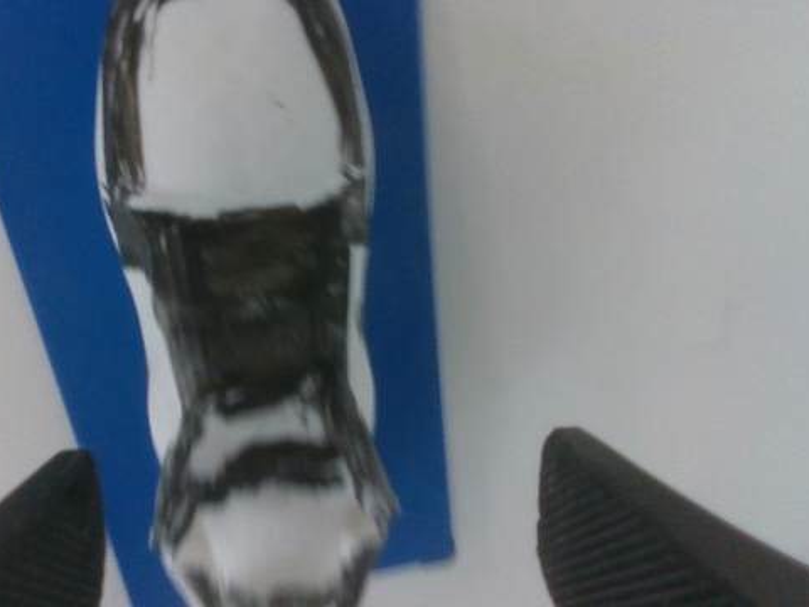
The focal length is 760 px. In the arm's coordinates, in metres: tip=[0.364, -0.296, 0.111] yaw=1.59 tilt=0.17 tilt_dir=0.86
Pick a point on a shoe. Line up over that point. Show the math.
Shoe: pixel (248, 304)
Going straight down, the gripper lands at: (328, 449)
Error right in the image ~ -0.011 m
Error up in the image ~ 0.023 m
Image right, in the arm's axes = (cos(yaw), sin(yaw)) = (cos(1.59), sin(1.59)) = (-0.019, 1.000)
Image up, in the arm's axes = (-sin(yaw), cos(yaw)) = (-1.000, -0.019)
Move = error right * image right + error up * image up = -0.011 * (-0.019, 1.000) + 0.023 * (-1.000, -0.019) = (-0.023, -0.011) m
Goal = tip + move = (0.364, -0.296) + (-0.023, -0.011) = (0.341, -0.307) m
Length of the move = sqrt((-0.023)**2 + (-0.011)**2) = 0.025 m
Lined up before moving (within 0.02 m)? 0.025 >= 0.02, so no
